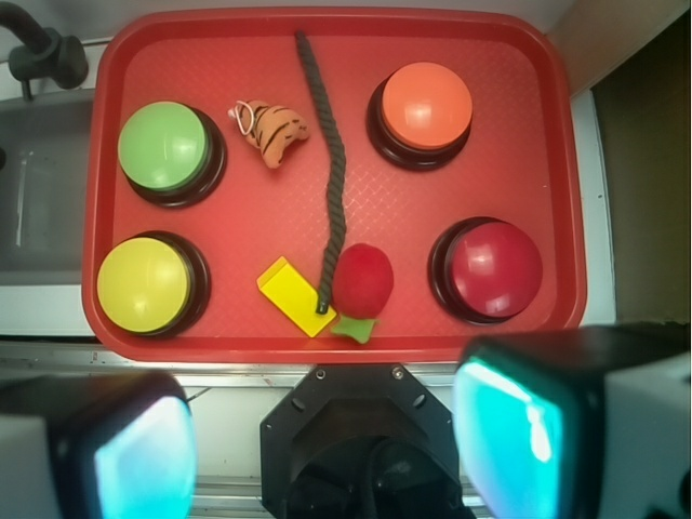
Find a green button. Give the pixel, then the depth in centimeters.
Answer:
(165, 146), 26.5 centimeters

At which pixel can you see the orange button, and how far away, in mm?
(427, 106), 269 mm

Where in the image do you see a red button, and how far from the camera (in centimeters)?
[494,267], 25.5 centimeters

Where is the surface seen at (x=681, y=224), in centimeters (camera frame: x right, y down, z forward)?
(26.3, -3.0, 23.8)

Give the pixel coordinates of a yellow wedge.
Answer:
(294, 295)

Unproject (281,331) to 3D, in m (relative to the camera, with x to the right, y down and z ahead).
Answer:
(-0.038, 0.054, 0.288)

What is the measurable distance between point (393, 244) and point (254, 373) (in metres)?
0.155

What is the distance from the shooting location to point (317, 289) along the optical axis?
29.0cm

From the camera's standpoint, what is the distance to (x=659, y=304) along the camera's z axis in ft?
0.864

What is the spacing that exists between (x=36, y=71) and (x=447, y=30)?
0.360m

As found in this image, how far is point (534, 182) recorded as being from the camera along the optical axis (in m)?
0.304

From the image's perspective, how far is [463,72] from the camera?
1.019 ft

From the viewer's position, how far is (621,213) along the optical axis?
298 mm

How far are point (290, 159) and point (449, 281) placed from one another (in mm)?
162

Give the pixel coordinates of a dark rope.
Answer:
(337,164)

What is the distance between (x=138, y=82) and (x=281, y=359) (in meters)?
0.266

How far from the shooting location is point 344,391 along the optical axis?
0.875 feet

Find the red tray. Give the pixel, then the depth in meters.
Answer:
(325,22), 0.300 meters

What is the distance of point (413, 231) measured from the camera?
29.7cm

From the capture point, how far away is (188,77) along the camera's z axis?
0.986ft
